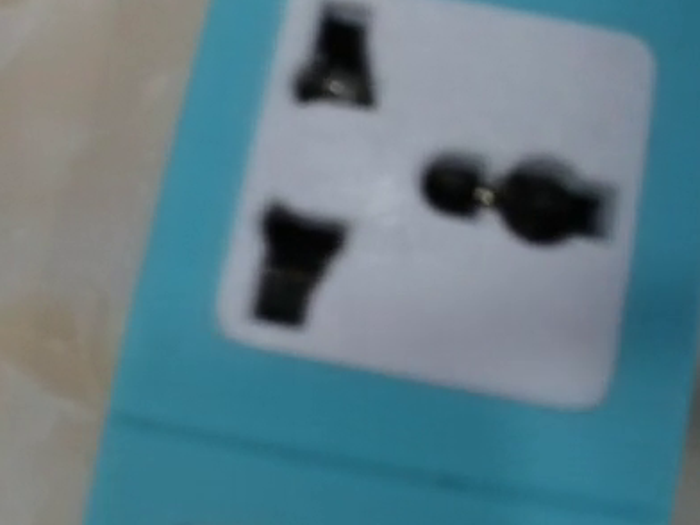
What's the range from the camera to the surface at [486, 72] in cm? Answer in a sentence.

The surface at [486, 72] appears at a camera distance of 7.9 cm.

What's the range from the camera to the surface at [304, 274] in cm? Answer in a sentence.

The surface at [304, 274] appears at a camera distance of 7.7 cm.

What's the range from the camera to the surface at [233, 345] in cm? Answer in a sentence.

The surface at [233, 345] appears at a camera distance of 7.5 cm.

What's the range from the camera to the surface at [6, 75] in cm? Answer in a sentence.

The surface at [6, 75] appears at a camera distance of 11.0 cm.

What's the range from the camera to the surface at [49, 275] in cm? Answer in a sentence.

The surface at [49, 275] appears at a camera distance of 10.7 cm.

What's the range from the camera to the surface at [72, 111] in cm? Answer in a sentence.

The surface at [72, 111] appears at a camera distance of 11.0 cm.

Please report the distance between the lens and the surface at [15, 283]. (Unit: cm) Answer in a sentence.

Measured from the camera, the surface at [15, 283] is 10.7 cm away.

